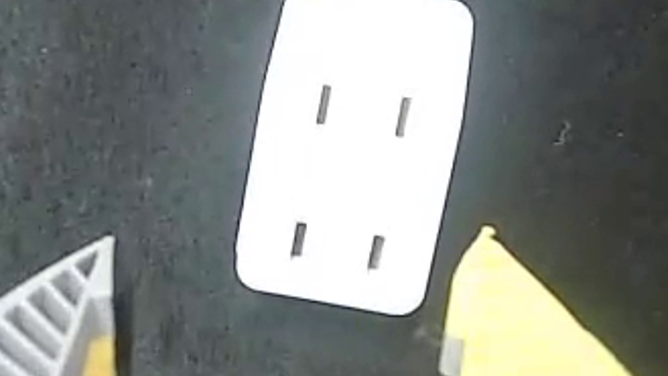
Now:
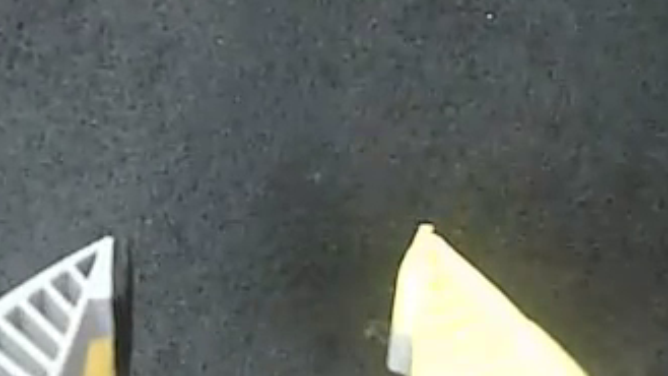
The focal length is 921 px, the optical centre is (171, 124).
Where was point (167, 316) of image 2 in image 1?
hidden
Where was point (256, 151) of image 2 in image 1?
[90, 159]
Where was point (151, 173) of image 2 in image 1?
out of view
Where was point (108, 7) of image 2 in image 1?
out of view
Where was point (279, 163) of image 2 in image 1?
[113, 170]
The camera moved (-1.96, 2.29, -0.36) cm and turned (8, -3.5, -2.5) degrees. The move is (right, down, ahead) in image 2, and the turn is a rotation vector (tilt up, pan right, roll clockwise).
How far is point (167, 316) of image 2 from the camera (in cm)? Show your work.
Same point in image 1: hidden, so can't triangulate
Depth ≈ 16.0 cm
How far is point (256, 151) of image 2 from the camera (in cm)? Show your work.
Same point in image 1: (90, 159)
Lens distortion: small
Without the rotation = (90, 159) rotated by (-8, 3.5, 2.5) degrees = (141, 287)
Parallax in y = 287 − 151 = 136 px
Pixels from centre = 287 − 124 = 163 px
Depth = (focal length × move down − pixels from centre × move ahead) / parallax = (921 × 2.29 − 163 × (-0.36)) / 136 = (2109.09 − (-58.68)) / 136 = 2167.77 / 136 = 15.9 cm
